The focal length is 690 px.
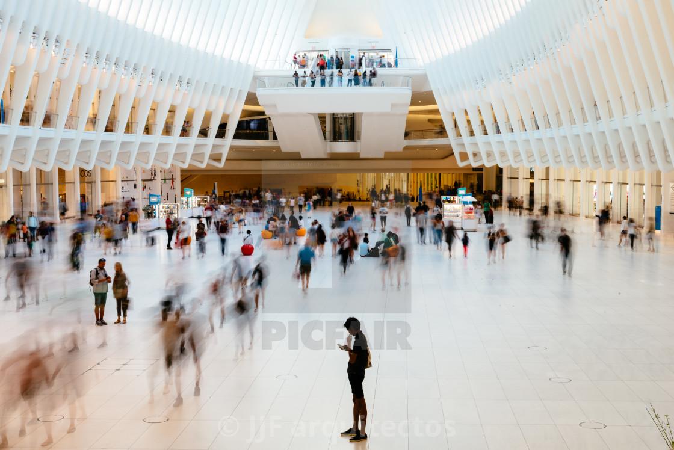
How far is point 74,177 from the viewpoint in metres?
34.7

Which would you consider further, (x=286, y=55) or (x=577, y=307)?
(x=286, y=55)

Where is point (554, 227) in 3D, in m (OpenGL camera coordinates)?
(8.78, -0.11, -27.98)

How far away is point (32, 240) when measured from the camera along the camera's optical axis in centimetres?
2061

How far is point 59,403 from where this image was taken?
8.02 metres

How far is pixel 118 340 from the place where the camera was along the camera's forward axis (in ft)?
35.8

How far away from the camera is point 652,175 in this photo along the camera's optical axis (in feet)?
95.7

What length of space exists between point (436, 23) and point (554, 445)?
102ft

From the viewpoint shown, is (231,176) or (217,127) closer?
(217,127)

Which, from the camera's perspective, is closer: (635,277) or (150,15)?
(635,277)

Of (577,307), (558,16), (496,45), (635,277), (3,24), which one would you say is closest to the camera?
(577,307)

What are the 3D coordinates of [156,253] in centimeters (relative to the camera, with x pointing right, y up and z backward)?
(-578, -92, -2223)

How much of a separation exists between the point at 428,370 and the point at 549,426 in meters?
2.27

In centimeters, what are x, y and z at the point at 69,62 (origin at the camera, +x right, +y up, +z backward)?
(-937, 570, -2430)

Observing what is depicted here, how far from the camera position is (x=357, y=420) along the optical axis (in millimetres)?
7141

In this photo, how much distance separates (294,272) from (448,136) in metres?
30.5

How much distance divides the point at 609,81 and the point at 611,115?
6.55 feet

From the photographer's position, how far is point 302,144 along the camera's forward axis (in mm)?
43656

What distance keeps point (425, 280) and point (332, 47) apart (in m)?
28.7

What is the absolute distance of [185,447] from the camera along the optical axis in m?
6.85

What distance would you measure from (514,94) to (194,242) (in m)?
16.1

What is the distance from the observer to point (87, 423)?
7434mm

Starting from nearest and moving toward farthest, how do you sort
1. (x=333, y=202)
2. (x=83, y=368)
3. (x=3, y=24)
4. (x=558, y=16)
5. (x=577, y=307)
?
(x=83, y=368) < (x=577, y=307) < (x=3, y=24) < (x=558, y=16) < (x=333, y=202)
